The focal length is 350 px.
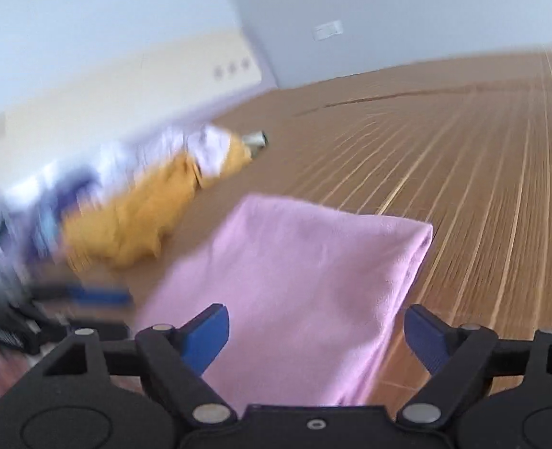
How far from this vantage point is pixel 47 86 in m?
1.315

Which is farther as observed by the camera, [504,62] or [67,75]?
[67,75]

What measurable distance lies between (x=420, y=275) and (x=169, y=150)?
61.3 centimetres

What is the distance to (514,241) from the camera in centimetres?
21.6

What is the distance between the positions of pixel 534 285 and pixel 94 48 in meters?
1.903

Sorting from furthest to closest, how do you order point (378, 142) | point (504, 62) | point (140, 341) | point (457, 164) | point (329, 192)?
point (504, 62) → point (378, 142) → point (329, 192) → point (457, 164) → point (140, 341)

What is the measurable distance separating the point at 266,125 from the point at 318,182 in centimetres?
61.2

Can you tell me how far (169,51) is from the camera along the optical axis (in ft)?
5.638

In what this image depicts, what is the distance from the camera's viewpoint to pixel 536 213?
0.745 feet

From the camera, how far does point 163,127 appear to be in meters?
1.676

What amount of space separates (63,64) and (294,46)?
1308 mm

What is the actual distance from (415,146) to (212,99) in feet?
5.315

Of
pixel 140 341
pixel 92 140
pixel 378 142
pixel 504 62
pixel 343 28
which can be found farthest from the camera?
pixel 343 28

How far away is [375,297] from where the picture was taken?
197mm

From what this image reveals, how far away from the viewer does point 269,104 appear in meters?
1.486

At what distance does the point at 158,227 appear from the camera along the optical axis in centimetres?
51.1

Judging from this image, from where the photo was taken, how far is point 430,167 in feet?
1.227

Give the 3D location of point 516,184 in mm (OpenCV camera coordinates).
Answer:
(220, -38, 273)

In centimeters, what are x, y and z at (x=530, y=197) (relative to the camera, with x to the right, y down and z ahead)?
(21.5, -2.4, 24.9)

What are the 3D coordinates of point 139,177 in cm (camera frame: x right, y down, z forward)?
(-27.4, -9.3, 67.2)

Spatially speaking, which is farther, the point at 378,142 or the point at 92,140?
the point at 92,140

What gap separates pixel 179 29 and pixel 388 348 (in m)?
2.061

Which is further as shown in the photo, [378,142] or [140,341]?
[378,142]
